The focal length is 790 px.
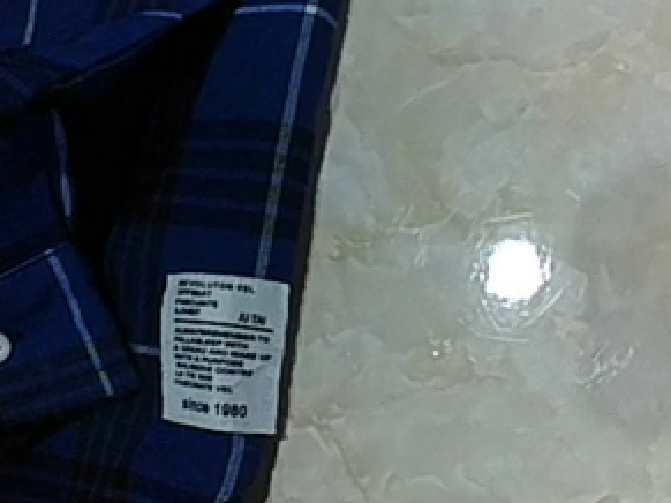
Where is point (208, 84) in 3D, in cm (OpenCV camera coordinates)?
(-4.5, -5.8, 27.0)

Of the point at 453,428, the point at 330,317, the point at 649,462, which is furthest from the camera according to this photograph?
the point at 330,317

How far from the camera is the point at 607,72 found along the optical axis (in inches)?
9.76

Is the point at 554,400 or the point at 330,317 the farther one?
the point at 330,317

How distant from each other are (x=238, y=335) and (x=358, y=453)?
0.053 meters

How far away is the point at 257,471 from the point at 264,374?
0.031 m

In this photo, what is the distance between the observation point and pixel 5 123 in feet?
0.773

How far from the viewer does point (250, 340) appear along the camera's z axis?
9.80 inches

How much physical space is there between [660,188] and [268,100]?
13.2 cm

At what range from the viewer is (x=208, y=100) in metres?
0.268

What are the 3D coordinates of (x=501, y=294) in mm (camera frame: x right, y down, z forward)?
(52, 14, 244)

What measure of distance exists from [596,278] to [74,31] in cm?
21.3

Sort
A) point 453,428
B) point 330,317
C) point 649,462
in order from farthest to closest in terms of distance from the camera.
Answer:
point 330,317
point 453,428
point 649,462

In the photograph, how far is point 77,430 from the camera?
0.877ft

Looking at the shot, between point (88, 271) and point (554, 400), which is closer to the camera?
point (554, 400)

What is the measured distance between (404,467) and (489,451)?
27 millimetres

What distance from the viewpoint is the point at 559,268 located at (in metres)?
0.240

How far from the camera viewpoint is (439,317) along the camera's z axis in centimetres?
24.9

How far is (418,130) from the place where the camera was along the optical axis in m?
0.265

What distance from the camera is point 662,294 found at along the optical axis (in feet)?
0.746

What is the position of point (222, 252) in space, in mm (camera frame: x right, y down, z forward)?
(-36, 1, 253)

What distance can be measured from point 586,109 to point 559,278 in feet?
0.188

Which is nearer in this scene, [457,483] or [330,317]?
[457,483]
